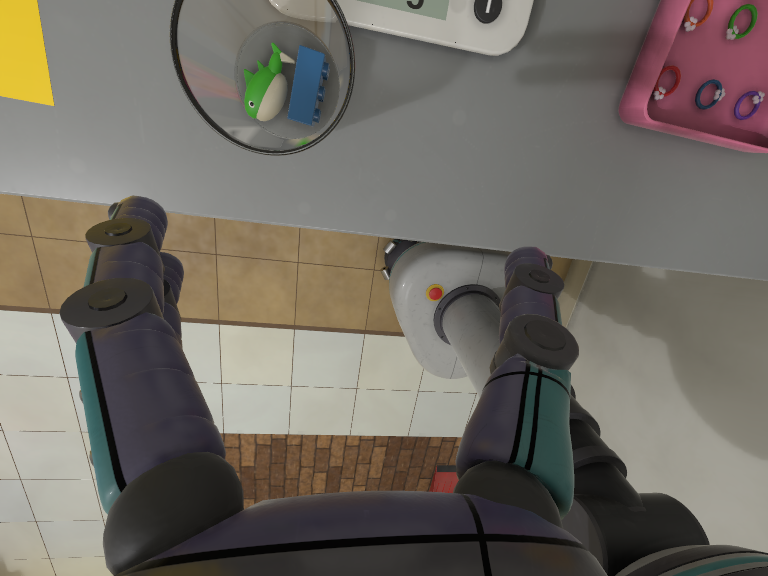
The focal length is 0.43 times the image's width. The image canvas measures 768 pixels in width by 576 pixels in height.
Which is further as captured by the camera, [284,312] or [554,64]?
[284,312]

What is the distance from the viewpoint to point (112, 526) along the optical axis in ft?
0.105

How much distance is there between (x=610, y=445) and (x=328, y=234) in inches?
39.87

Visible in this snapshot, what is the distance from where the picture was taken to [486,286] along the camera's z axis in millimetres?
893

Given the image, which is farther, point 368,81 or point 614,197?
point 614,197

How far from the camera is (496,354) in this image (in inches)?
2.93

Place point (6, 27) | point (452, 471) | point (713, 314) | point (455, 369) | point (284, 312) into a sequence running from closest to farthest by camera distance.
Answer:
point (6, 27)
point (713, 314)
point (455, 369)
point (284, 312)
point (452, 471)

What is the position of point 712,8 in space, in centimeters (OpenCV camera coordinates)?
(23.1, -19.7, 24.4)

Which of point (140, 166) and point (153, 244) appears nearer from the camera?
point (153, 244)

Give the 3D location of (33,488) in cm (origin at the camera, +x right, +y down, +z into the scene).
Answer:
(-132.1, 75.6, 130.8)

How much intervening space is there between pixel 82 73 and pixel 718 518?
1.172m

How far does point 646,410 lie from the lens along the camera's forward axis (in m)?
0.882

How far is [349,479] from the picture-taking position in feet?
4.886

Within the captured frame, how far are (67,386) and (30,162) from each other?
1289 mm

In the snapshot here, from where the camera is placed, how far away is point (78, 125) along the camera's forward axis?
234 mm

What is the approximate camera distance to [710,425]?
737 millimetres

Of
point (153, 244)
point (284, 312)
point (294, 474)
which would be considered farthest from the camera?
point (294, 474)

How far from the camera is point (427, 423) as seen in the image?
4.636 feet

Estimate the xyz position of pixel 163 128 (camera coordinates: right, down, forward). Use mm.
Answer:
(-153, -110, 240)

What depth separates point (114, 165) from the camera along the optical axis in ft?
0.806

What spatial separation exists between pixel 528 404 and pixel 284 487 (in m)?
1.690

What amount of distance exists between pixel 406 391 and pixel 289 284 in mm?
608

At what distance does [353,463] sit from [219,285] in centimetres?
91.7
